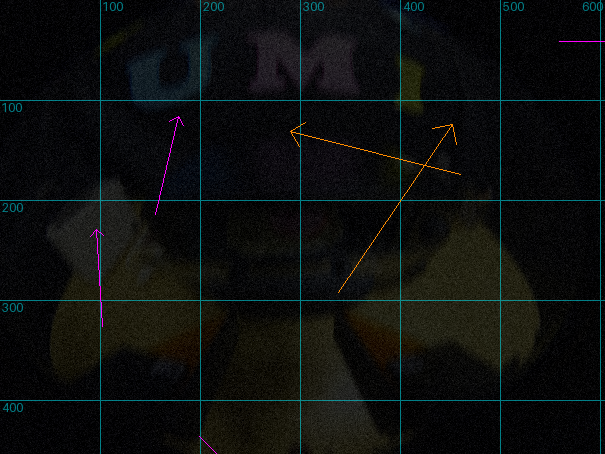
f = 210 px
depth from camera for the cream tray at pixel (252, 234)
25.7cm.
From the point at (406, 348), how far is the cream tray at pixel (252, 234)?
22.2cm.
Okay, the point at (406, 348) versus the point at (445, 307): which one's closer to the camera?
The point at (406, 348).
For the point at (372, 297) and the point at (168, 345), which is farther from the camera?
The point at (372, 297).
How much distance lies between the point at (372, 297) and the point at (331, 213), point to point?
15.4cm.
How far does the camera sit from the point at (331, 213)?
29.3cm.
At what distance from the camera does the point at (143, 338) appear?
18.2cm.
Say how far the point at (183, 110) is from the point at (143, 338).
73.7cm.
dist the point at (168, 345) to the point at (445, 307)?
35.6cm.
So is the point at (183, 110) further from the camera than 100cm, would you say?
No.
